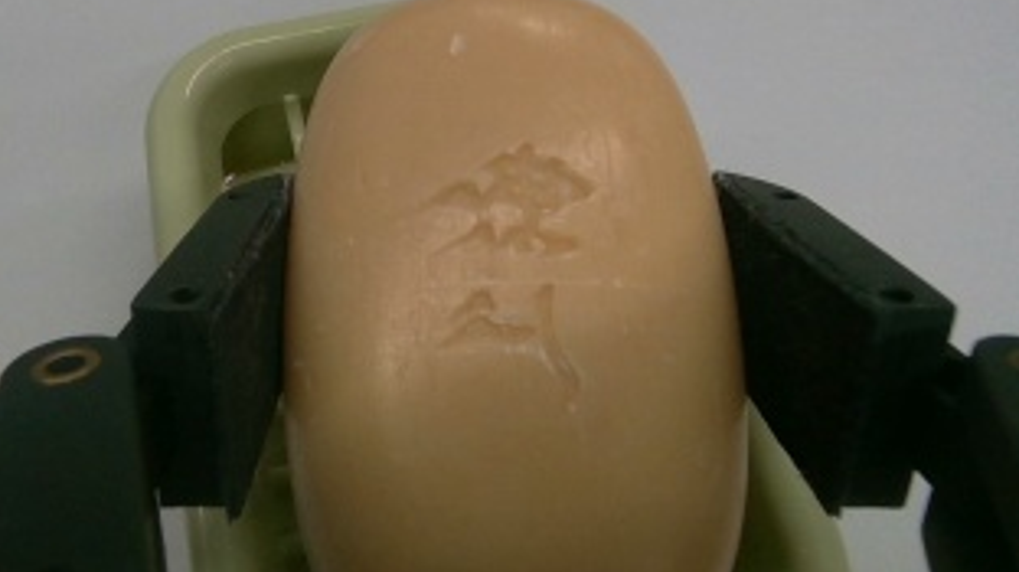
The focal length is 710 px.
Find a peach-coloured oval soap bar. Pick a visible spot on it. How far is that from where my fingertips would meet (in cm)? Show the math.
Where the fingertips would meet: pixel (488, 230), depth ≈ 11.4 cm
Peach-coloured oval soap bar: pixel (517, 390), depth ≈ 7.2 cm
Ahead = object depth − fingertip depth = 7.2 − 11.4 = -4.2 cm
Right of the fingertips ≈ 0.0 cm
Down from the fingertips ≈ 1.4 cm
Straight-line distance = √(ahead² + right² + down²) = √((-4.2)² + 0.0² + 1.4²) = 4.4 cm
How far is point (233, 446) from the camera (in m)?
0.072
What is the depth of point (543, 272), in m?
0.076
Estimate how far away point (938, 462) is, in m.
0.066
